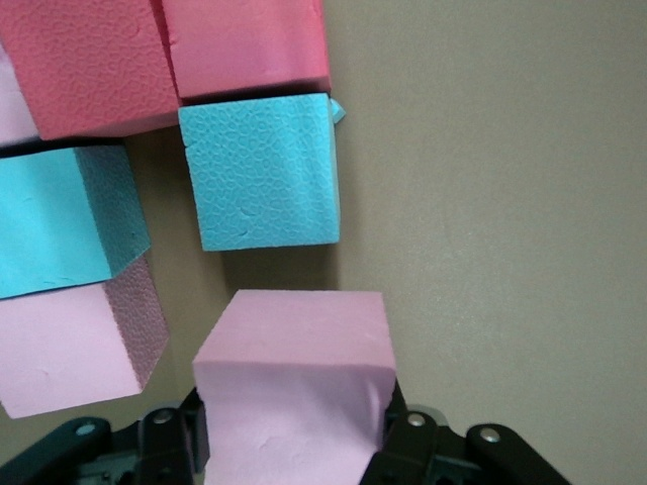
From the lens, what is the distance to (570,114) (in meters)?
0.203

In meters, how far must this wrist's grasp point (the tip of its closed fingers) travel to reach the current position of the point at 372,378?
0.056

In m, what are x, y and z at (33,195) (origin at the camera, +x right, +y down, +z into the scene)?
(-0.122, -0.021, 0.162)

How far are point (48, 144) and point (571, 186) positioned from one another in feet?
0.843

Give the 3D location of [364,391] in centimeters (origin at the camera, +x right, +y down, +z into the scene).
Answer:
(1.2, 4.5, 12.1)

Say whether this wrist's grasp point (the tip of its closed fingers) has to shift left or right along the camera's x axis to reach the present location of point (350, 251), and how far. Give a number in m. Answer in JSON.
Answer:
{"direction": "right", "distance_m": 0.024}

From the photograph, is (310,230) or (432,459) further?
(310,230)

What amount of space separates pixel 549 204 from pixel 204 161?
0.182m

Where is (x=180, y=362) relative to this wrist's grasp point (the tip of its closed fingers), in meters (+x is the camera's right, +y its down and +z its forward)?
(-0.085, 0.013, 0.089)

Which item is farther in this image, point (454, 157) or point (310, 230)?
point (454, 157)

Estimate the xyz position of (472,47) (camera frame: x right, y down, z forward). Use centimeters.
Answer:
(7.4, -10.0, 19.6)

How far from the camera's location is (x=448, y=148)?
8.27 inches

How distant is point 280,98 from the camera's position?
0.150 meters

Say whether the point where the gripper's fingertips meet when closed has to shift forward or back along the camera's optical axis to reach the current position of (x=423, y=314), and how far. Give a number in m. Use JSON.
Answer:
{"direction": "forward", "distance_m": 0.073}

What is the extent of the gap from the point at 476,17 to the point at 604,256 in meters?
0.149

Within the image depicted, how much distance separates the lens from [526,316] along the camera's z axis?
0.769 ft

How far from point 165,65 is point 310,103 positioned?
58 mm

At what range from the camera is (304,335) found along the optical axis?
0.132m

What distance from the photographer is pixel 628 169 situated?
20.9cm

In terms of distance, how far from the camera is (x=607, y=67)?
0.196 metres

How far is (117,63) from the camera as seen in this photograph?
15.0cm

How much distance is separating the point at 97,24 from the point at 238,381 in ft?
0.463

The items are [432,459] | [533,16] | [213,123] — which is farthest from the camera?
[533,16]

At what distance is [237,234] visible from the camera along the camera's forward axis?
6.54 inches

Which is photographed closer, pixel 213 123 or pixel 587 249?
pixel 213 123

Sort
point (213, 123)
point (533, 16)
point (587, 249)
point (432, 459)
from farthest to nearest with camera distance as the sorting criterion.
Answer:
point (587, 249) → point (533, 16) → point (213, 123) → point (432, 459)

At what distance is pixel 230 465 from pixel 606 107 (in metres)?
0.239
